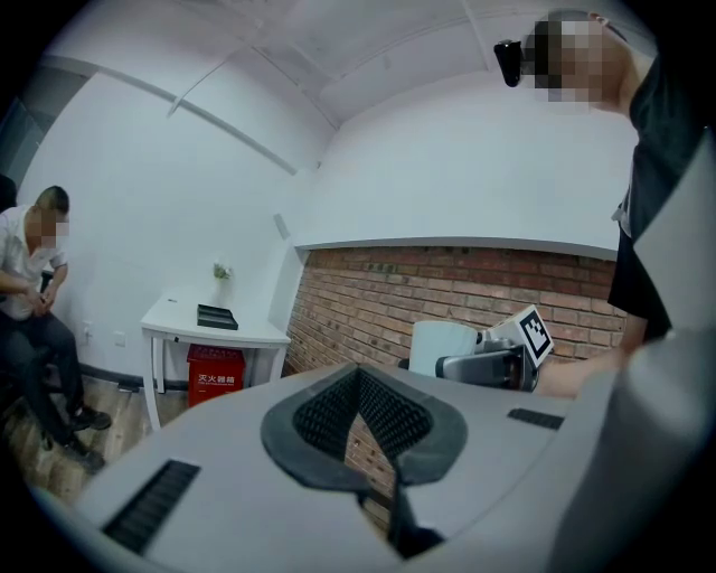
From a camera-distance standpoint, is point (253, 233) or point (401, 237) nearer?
point (401, 237)

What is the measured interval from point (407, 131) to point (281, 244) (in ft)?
4.430

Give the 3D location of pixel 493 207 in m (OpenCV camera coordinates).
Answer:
(0.533, -0.306, 0.521)

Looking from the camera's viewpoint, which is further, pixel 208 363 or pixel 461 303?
pixel 208 363

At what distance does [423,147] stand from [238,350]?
5.827 feet

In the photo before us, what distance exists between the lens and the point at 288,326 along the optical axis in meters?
1.409

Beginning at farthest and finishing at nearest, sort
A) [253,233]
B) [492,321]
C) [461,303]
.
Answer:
[253,233] → [461,303] → [492,321]

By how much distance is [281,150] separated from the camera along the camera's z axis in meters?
1.211

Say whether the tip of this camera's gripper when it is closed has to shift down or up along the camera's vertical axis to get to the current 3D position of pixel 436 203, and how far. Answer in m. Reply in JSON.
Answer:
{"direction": "up", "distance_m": 0.427}

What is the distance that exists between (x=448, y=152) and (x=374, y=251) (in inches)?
27.36

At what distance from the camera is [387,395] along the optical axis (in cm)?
7.8

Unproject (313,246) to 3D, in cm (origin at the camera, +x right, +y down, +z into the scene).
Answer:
(-33.7, -30.0, 125.9)

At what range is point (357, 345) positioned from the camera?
0.925 meters

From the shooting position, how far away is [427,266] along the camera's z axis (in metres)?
0.782

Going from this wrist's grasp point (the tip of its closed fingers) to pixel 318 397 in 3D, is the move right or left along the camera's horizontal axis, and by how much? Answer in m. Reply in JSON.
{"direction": "left", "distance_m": 0.027}

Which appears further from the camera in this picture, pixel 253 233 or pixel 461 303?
pixel 253 233

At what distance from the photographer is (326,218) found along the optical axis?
1164 mm

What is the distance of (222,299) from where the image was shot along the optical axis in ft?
3.633

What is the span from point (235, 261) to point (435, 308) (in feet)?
4.636

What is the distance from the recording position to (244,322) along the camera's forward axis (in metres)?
1.006

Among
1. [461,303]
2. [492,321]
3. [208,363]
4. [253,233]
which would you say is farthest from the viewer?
[253,233]

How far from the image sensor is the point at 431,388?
7.3cm

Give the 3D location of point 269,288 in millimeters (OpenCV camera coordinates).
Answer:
(-759, 21, 1353)

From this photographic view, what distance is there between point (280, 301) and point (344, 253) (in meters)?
0.684

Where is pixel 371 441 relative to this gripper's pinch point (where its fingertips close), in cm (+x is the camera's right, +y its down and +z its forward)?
(6.7, 76.2, 58.6)

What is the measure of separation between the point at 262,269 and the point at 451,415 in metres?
1.547

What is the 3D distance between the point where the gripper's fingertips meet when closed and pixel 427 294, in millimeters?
715
